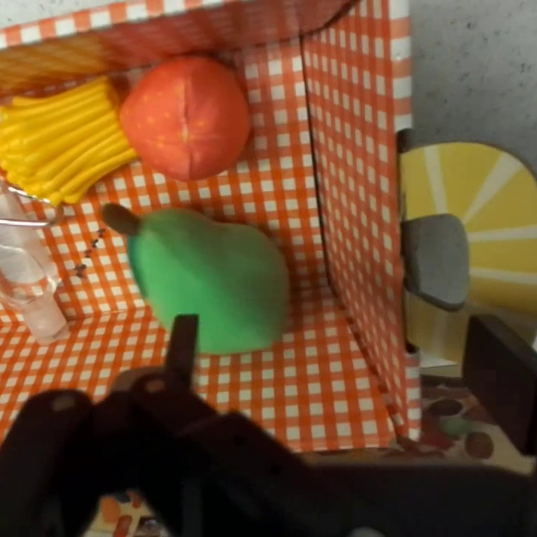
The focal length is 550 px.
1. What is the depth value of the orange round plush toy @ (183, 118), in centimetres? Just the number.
21.1
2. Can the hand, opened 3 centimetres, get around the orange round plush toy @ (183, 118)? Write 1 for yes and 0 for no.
0
